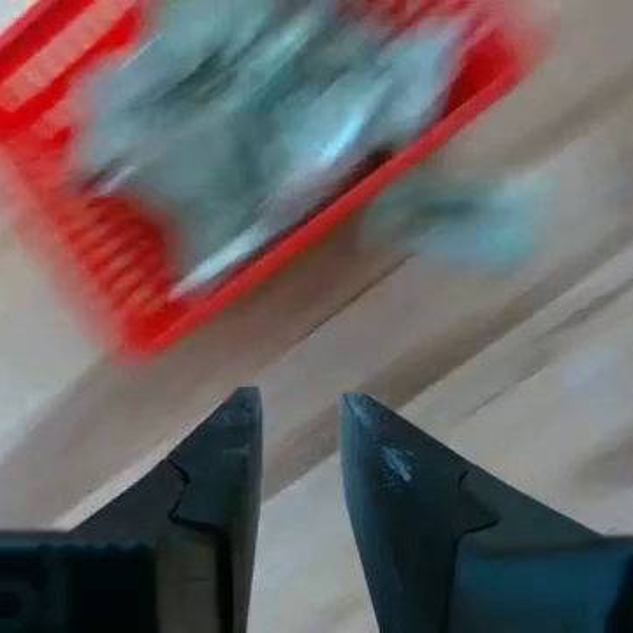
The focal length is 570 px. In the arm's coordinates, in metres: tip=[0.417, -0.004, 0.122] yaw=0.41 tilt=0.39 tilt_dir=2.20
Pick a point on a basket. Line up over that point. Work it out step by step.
Basket: pixel (215, 176)
Where the gripper would land: (308, 378)
Offset right in the image ~ -0.033 m
Offset up in the image ~ 0.073 m
Image right, in the arm's axes = (cos(yaw), sin(yaw)) = (cos(0.41), sin(0.41)) = (0.917, 0.399)
Image up, in the arm's axes = (-sin(yaw), cos(yaw)) = (-0.399, 0.917)
Move = offset right * image right + offset up * image up = -0.033 * (0.917, 0.399) + 0.073 * (-0.399, 0.917) = (-0.059, 0.054) m
Goal = tip + move = (0.417, -0.004) + (-0.059, 0.054) = (0.358, 0.050) m
Length of the move = sqrt((-0.059)**2 + 0.054**2) = 0.080 m
Already lined up (within 0.02 m)? 0.080 >= 0.02, so no
